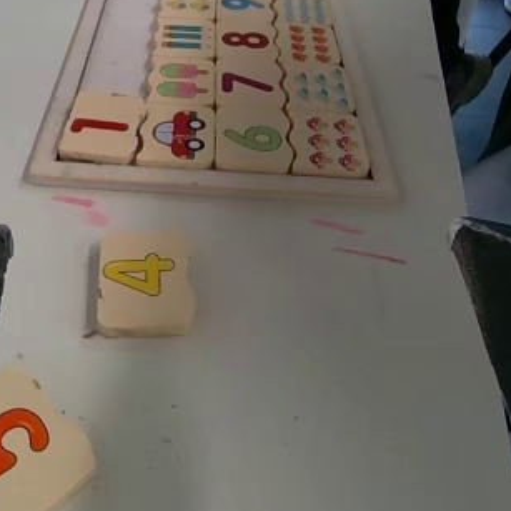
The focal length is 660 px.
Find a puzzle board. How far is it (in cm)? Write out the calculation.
Position in the image: (243, 44)
Opposite edges: (62, 68), (367, 83)
Apparent span = √((367 - 62)² + (83 - 68)²) = 305 px
True span ≈ 13.2 cm
Distance = focal length · true span / apparent span = 660 · 13.2 / 305 = 28.6 cm
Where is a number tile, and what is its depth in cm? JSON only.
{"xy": [32, 458], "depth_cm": 15.3}
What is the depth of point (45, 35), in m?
0.310
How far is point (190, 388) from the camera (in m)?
0.173
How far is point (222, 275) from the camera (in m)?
0.203
